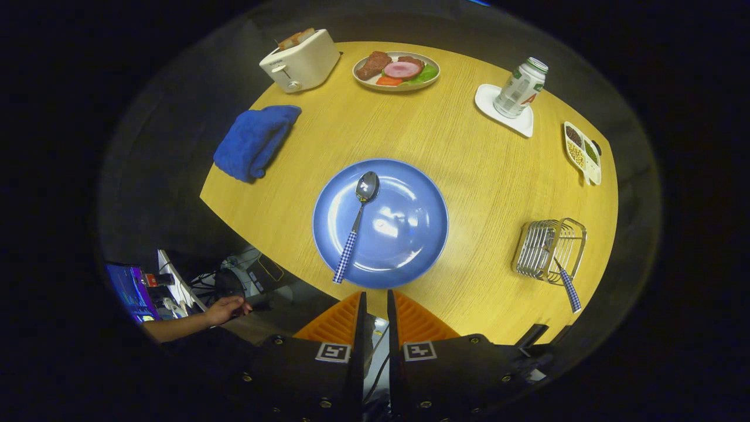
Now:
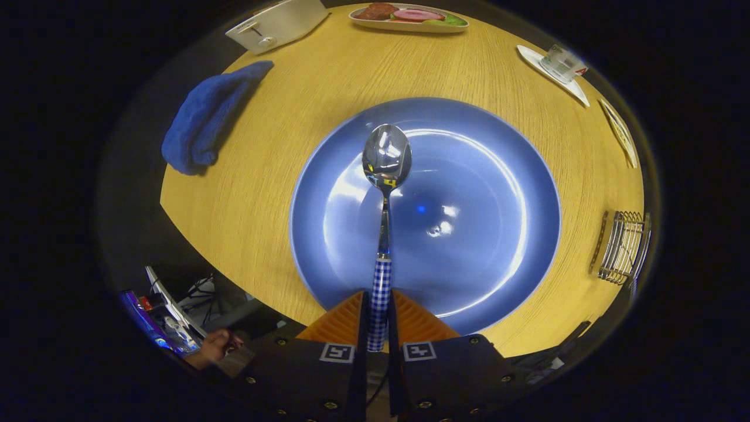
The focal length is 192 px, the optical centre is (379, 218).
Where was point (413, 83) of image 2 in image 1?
[382, 142]
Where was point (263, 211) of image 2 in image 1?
[295, 209]
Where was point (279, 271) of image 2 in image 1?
[298, 243]
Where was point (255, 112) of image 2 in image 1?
[292, 149]
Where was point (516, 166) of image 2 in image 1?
[429, 190]
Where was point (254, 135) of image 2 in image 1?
[291, 164]
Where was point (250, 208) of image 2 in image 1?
[287, 207]
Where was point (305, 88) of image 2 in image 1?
[323, 139]
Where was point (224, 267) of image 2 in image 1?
[259, 242]
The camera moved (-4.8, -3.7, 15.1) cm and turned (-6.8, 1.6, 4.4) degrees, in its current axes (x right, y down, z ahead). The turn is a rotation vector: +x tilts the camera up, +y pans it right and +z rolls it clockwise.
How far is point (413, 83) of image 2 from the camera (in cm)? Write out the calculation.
Same point in image 1: (382, 142)
Lens distortion: too large to triangulate
Estimated depth ~ 13.8 cm
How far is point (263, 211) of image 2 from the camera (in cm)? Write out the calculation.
Same point in image 1: (295, 209)
Lens distortion: too large to triangulate
Estimated depth ~ 16.5 cm
